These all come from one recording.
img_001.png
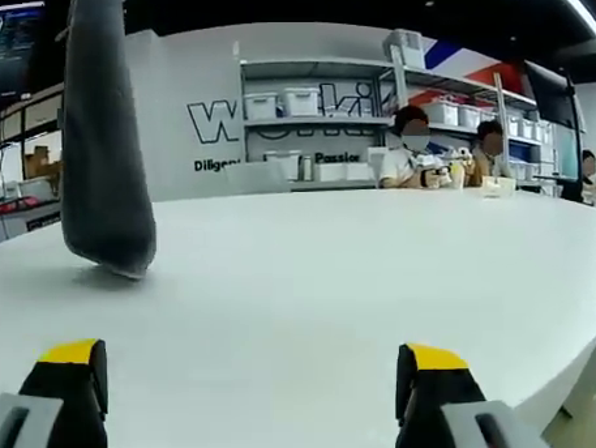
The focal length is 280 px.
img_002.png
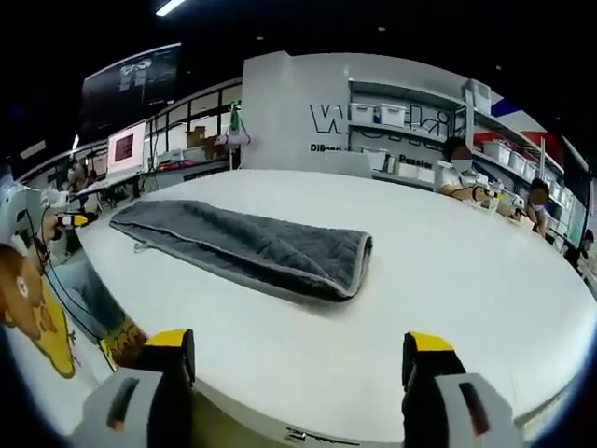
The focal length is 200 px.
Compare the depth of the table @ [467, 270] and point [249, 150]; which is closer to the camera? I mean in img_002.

table @ [467, 270]

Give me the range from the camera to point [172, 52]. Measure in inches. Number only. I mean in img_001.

95.6

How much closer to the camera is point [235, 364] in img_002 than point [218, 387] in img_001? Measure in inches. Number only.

0.9

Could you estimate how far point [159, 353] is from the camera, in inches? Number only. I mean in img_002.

2.5

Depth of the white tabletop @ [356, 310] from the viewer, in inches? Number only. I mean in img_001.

10.3

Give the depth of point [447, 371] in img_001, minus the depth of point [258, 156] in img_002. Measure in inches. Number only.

-111.1

